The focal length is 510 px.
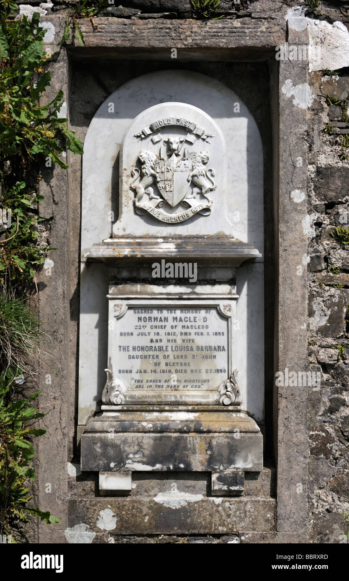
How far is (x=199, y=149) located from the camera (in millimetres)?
4199

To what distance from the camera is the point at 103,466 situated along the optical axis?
3.90 metres

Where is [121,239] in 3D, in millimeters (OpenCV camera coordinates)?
(-424, -414, 4125)

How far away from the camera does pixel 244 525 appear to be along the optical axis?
388 centimetres

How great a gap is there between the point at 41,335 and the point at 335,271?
7.89 ft

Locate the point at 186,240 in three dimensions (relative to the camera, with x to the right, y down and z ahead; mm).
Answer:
(96, -406, 4113)

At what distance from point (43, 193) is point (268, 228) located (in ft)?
6.14

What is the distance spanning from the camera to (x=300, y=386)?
3992 mm

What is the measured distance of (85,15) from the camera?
409cm

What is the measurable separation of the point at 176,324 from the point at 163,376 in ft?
1.39

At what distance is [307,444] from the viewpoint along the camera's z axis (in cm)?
396

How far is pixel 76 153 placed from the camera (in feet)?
13.3

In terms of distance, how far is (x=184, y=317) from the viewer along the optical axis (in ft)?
13.5

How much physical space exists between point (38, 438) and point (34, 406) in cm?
25

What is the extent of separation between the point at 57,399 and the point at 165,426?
865 millimetres

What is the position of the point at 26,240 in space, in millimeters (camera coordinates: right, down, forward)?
(-1176, -393, 4047)

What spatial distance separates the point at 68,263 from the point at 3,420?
1.33 metres

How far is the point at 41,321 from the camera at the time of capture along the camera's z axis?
4004mm
